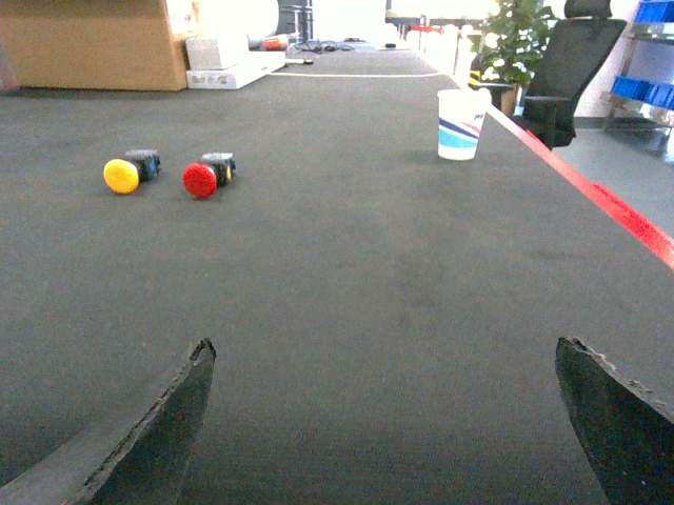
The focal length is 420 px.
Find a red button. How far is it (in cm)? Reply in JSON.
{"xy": [201, 179], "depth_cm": 48.8}
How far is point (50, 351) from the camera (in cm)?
29.1
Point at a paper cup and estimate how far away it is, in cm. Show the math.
Location: (462, 125)
Edge pixels: (462, 160), (464, 90)
Size in the image = √((464 - 462)² + (160 - 90)²) = 70 px
Physical size ≈ 10.3 cm
Depth = focal length × physical size / size in the image = 420 × 10.3 / 70 = 61.8 cm
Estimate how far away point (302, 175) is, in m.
0.58
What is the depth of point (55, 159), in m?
0.64
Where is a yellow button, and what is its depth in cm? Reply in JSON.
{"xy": [121, 175], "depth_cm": 50.2}
